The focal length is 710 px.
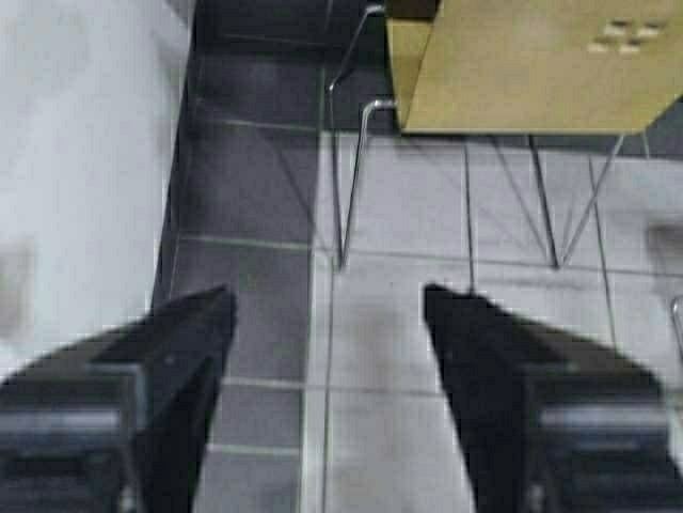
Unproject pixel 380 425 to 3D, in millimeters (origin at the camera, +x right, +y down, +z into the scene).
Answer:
(70, 267, 1256)

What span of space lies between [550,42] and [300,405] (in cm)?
74.3

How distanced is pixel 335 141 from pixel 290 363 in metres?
0.47

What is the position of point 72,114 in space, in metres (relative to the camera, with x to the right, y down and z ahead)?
(-0.300, -0.179, 0.788)

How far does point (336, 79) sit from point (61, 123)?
84.5cm

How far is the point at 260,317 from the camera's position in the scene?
130.4 cm

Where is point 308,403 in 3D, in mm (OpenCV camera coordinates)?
(-57, 227, 1256)

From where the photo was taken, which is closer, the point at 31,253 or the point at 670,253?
the point at 31,253

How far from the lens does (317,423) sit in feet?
4.08

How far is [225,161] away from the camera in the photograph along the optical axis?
4.573 feet

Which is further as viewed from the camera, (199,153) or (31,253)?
(199,153)

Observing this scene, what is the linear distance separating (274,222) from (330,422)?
39.7cm

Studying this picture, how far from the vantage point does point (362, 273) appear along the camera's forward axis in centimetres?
136.0

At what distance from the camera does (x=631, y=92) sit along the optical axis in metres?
0.90

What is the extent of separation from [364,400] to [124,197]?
545 mm

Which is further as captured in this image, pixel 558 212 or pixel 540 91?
pixel 558 212

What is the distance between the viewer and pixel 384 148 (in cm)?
146.6

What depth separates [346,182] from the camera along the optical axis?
142.5cm

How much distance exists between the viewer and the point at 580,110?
957mm

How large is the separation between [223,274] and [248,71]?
17.38 inches

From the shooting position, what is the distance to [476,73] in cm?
84.9
